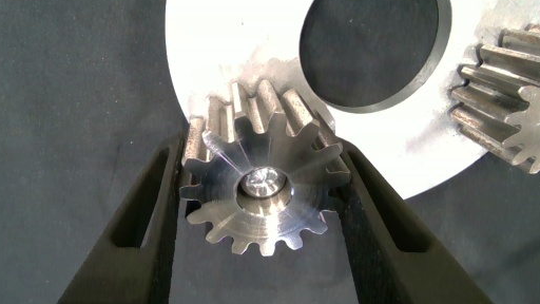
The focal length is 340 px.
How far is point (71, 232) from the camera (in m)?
0.153
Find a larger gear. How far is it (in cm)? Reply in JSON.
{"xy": [261, 183], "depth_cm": 10.7}
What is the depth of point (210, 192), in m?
0.103
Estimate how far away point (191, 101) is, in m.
0.122
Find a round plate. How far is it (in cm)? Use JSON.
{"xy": [227, 40], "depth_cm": 11.4}
